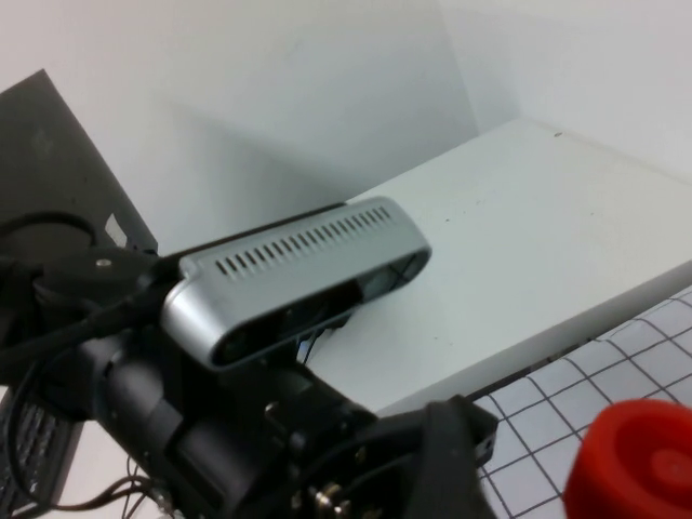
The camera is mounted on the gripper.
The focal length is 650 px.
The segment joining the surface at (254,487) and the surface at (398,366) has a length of 51.8 centimetres.
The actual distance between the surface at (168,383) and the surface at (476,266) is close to 62.5 centimetres.
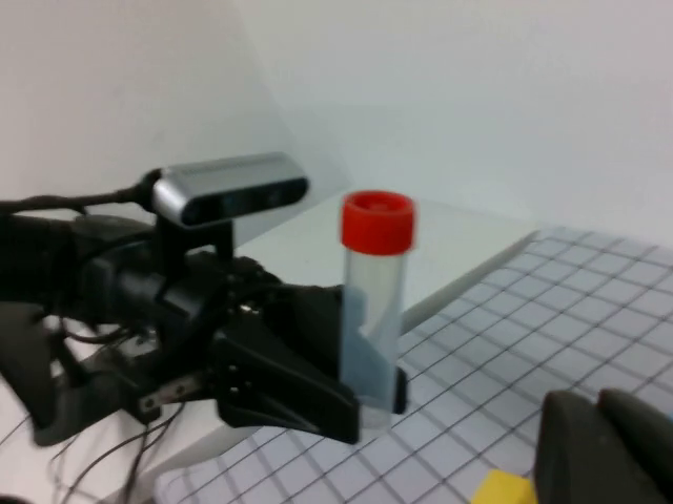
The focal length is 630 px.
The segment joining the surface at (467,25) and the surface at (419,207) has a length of 36.4 centimetres.
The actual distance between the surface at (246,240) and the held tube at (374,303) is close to 122.2 centimetres.
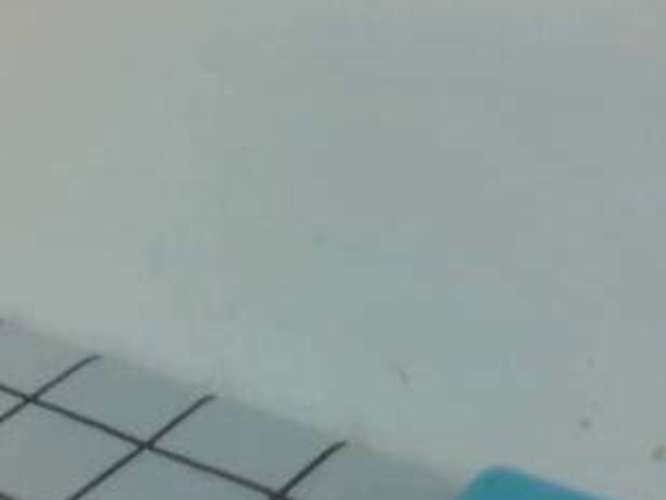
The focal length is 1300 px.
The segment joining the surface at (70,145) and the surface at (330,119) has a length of 9.2 centimetres.
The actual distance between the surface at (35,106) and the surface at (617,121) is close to 17.2 centimetres.
